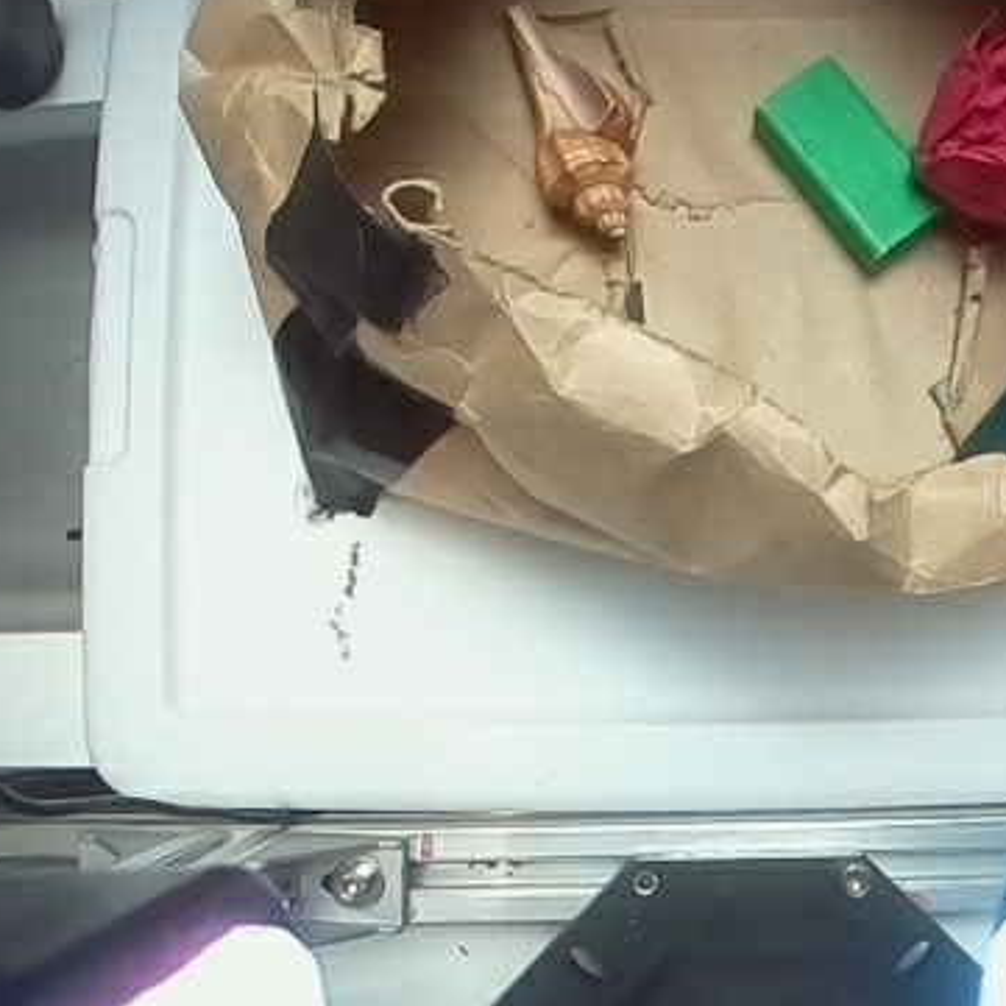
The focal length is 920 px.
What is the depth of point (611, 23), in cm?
29.0
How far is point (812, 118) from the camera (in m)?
0.278
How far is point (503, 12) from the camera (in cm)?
29.1
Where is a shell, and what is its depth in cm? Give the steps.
Position in the image: (581, 140)
Endpoints: (533, 129), (629, 110)
Span in the image = √((629 - 533)² + (129 - 110)²) = 98 px
True span ≈ 3.0 cm
Depth = focal length × true span / span in the image = 920 × 3.0 / 98 = 28.2 cm
